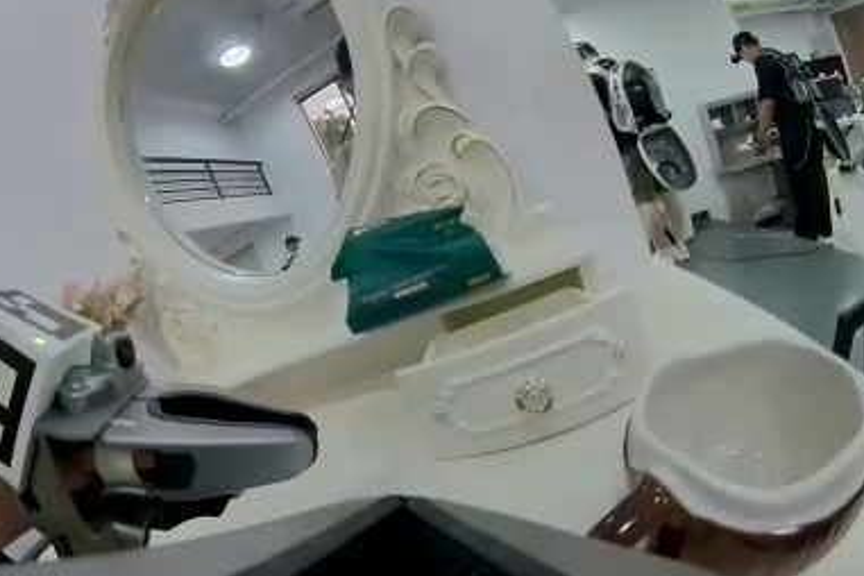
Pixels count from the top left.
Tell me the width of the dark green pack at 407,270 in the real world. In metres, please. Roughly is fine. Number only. 0.08
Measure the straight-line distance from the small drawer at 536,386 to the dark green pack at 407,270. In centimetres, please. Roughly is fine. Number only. 15
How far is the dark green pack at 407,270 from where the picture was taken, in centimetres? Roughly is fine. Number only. 29
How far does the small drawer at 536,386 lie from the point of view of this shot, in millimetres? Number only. 196
